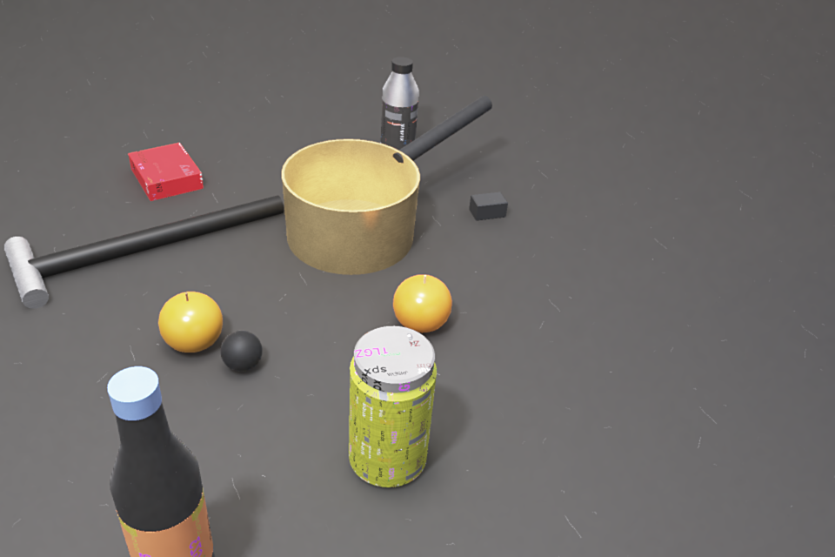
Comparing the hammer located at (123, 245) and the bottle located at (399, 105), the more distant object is the bottle.
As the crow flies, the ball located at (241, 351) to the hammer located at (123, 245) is twenty-six centimetres.
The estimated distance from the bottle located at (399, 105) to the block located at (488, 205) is twenty-one centimetres.
